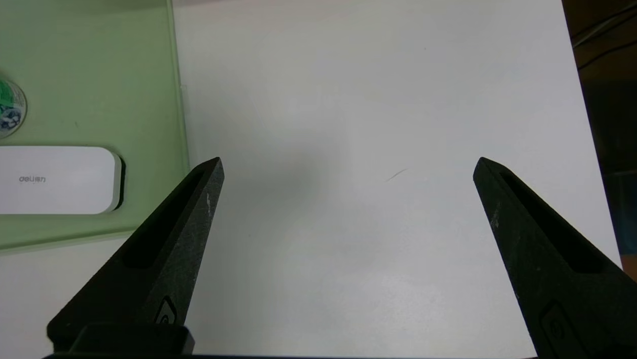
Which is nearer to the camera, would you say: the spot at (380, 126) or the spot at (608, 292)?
That would be the spot at (608, 292).
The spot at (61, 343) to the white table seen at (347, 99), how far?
I get 30.7 cm.
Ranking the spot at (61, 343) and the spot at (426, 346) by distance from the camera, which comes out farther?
Farther: the spot at (426, 346)
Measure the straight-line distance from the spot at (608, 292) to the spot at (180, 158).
That's roughly 32.7 cm.
